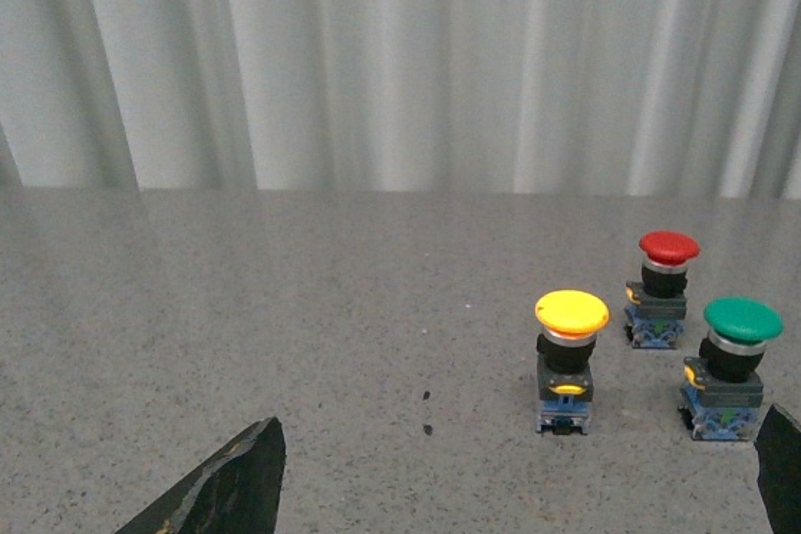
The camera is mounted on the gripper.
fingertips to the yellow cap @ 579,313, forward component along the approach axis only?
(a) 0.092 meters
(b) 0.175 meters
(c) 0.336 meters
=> b
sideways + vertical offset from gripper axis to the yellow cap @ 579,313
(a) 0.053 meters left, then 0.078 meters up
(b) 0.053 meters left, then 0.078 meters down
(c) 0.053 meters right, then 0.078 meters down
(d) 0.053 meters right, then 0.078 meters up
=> c
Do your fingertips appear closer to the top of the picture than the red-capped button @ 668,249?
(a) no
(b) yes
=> a
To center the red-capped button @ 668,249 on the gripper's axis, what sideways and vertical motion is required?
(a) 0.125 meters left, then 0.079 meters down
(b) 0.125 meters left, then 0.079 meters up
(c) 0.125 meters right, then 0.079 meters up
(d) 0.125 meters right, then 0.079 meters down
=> d
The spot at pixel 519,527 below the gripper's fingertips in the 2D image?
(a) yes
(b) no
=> a
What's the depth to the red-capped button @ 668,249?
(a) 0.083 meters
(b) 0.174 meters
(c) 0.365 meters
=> c
